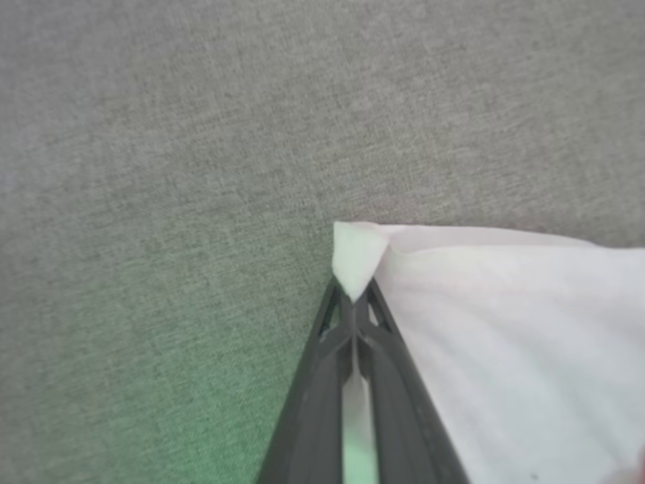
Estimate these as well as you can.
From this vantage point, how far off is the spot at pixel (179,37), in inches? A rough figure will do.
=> roughly 4 inches
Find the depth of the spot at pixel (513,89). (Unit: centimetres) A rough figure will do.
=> roughly 10 centimetres
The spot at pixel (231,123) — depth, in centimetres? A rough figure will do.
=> roughly 10 centimetres
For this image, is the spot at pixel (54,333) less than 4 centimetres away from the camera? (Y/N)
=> N
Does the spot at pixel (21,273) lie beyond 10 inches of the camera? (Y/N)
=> N
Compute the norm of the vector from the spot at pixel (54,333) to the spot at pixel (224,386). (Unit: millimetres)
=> roughly 55 millimetres
